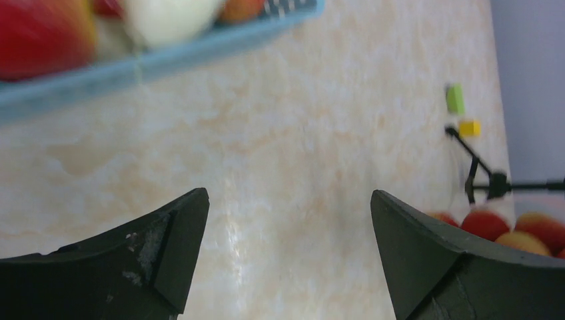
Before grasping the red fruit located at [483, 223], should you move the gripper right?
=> yes
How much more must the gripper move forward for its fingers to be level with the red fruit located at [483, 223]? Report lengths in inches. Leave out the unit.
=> 1.0
